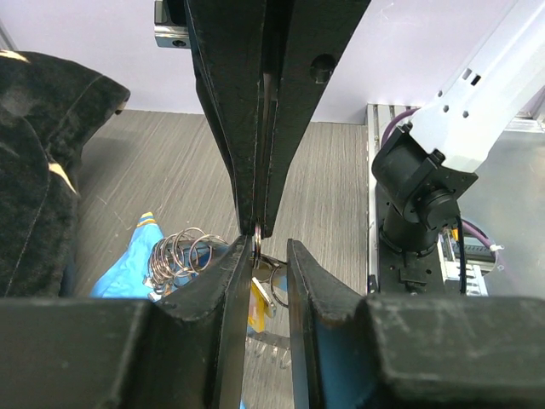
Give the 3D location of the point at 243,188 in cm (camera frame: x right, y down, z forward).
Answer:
(-1.2, -0.7, 13.1)

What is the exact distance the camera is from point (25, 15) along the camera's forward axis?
624 millimetres

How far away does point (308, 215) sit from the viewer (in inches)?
18.10

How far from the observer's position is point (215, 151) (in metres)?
0.564

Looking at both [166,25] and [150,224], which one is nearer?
[166,25]

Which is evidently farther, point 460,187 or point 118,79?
point 118,79

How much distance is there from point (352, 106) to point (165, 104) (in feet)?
1.217

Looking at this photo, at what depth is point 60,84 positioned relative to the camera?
412 mm

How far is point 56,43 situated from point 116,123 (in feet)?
0.697

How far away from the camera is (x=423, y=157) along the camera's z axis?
308 millimetres

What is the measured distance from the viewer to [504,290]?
369 mm

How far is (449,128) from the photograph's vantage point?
28.1 cm

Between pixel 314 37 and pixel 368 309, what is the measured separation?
0.267 feet

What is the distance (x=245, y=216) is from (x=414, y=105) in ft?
1.936

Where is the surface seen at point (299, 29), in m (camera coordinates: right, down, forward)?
(0.007, -0.048, 0.090)

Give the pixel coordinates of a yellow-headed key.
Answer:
(259,301)

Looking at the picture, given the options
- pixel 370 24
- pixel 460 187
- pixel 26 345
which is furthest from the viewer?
pixel 370 24

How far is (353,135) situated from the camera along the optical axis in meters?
0.574
